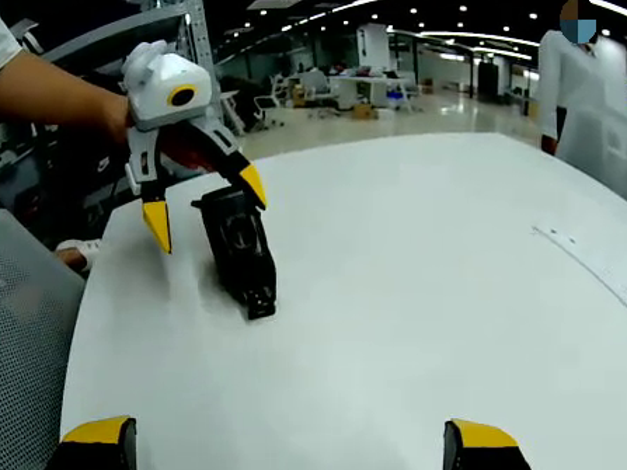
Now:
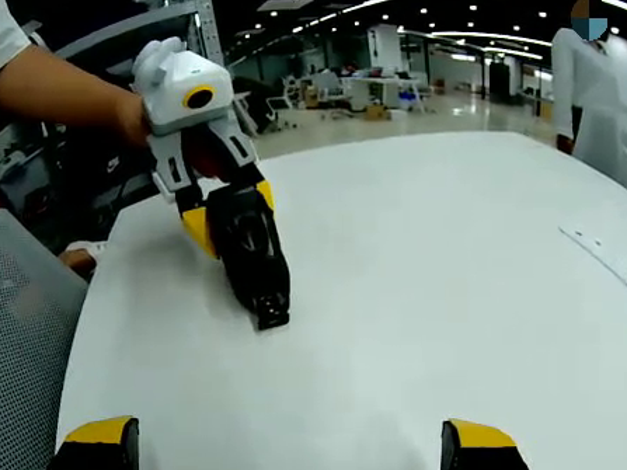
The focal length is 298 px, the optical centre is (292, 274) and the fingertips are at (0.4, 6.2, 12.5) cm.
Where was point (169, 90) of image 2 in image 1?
[155, 88]
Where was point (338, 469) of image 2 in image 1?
[325, 468]
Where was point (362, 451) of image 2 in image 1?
[347, 450]
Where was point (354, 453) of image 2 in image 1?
[339, 453]
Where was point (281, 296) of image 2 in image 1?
[268, 290]
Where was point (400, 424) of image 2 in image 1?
[382, 421]
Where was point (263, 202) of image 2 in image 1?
[253, 204]
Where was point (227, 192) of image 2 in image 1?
[221, 195]
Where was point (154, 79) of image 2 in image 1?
[142, 78]
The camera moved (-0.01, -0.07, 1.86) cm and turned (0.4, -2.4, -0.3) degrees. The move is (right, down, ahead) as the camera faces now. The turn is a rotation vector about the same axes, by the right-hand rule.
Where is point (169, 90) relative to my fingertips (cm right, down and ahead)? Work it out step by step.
In image 1: (155, 88)
Lens distortion: too large to triangulate
Depth by eye ~ 19.1 cm
Right of the camera ~ -9.9 cm
Down from the camera ~ -14.8 cm
Offset = (right, down, depth) - fingertips = (-9.9, -14.8, 19.1) - (0.4, 6.2, 12.5) = (-10.3, -21.0, 6.6) cm
Between the fingers? no
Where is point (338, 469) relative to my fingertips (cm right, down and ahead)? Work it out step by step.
In image 1: (325, 468)
Lens distortion: too large to triangulate
Depth by eye ~ 13.1 cm
Right of the camera ~ 2.4 cm
Down from the camera ~ 10.2 cm
Offset = (right, down, depth) - fingertips = (2.4, 10.2, 13.1) - (0.4, 6.2, 12.5) = (2.0, 4.0, 0.6) cm
Between the fingers? no
